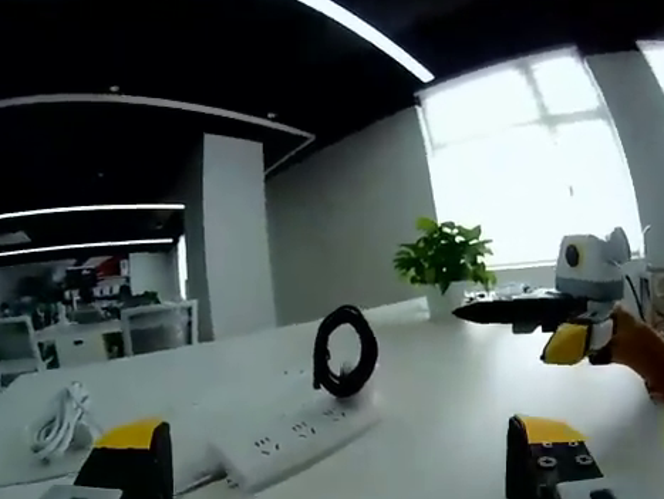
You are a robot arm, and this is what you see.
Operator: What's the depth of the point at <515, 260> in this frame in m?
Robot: 2.04
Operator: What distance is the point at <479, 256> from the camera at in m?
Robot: 0.96
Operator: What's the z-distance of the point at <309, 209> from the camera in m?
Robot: 3.57
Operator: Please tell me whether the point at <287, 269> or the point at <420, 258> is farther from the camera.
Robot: point at <287, 269>
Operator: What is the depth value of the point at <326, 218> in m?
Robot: 3.36
